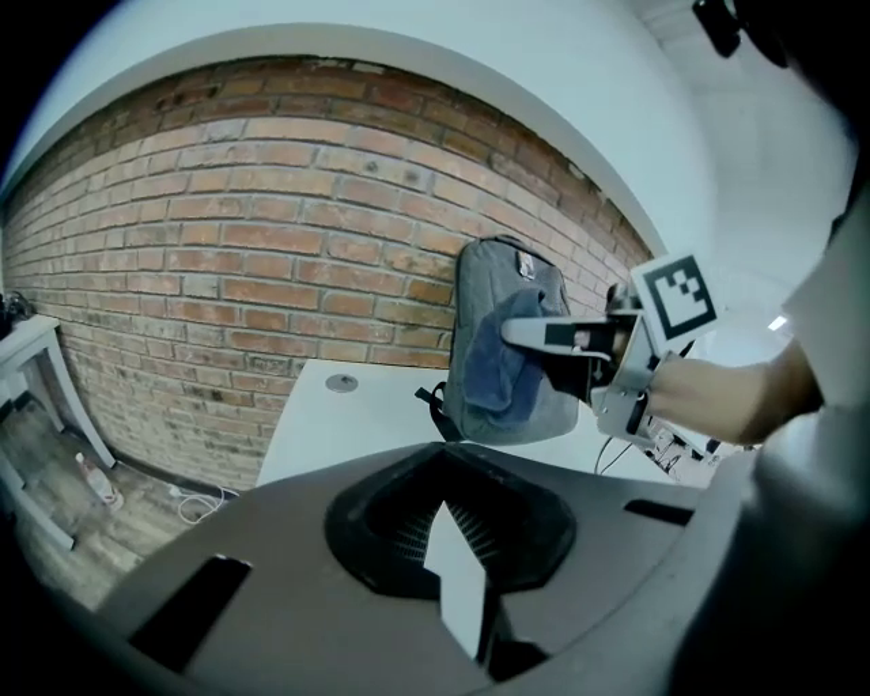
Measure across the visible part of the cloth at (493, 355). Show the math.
Physical size ≈ 7.5 cm
Edge pixels: (468, 353), (539, 360)
Size in pixels = √((539 - 468)² + (360 - 353)²) = 71 px
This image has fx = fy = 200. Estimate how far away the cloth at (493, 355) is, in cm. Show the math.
Depth = focal length · physical size / size in pixels = 200 · 7.5 / 71 = 21.1 cm
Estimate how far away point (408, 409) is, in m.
0.379
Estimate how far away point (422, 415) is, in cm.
37.5
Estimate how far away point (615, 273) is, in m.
0.655
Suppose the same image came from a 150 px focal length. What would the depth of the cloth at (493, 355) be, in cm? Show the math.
Depth = focal length · physical size / size in pixels = 150 · 7.5 / 71 = 15.8 cm
